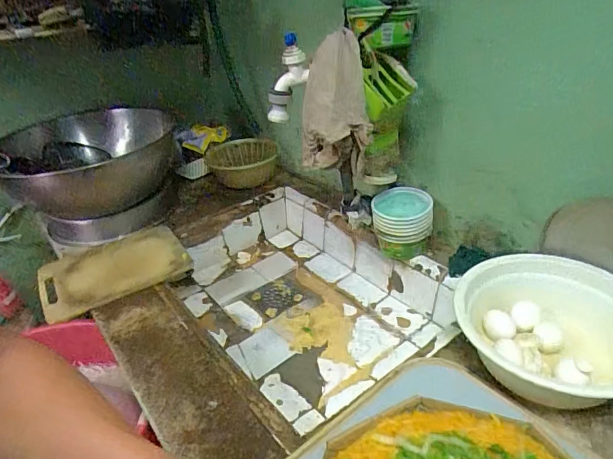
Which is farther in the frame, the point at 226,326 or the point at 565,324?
the point at 226,326

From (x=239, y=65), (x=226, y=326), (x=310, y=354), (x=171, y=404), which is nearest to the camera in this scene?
(x=171, y=404)

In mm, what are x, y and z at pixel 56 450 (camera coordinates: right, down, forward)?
(-180, 159, 310)

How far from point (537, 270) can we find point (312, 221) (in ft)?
1.736

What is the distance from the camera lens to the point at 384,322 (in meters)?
0.849

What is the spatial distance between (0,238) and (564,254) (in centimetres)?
121.1

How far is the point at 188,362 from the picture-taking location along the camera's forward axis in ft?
2.194

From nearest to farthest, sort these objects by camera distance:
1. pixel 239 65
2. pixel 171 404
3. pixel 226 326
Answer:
1. pixel 171 404
2. pixel 226 326
3. pixel 239 65

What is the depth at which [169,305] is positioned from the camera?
0.787 m

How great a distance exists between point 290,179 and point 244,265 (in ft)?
0.896

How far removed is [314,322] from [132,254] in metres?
0.408

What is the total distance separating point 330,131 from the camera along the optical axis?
0.663 metres

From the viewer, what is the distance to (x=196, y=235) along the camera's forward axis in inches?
39.89

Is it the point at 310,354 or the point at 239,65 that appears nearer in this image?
the point at 310,354

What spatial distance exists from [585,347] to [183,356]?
23.94 inches

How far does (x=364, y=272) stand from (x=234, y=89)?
56.5 centimetres

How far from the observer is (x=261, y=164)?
3.595ft

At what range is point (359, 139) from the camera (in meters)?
0.692

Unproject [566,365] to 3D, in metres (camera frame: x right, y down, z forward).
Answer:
(0.344, 0.180, 0.570)

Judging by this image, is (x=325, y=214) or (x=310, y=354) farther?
(x=325, y=214)

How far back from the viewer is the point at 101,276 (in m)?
0.860

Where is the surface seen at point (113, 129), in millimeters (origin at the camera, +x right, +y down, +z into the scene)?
(-475, -247, 1059)

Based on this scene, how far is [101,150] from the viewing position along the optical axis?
1.012 m
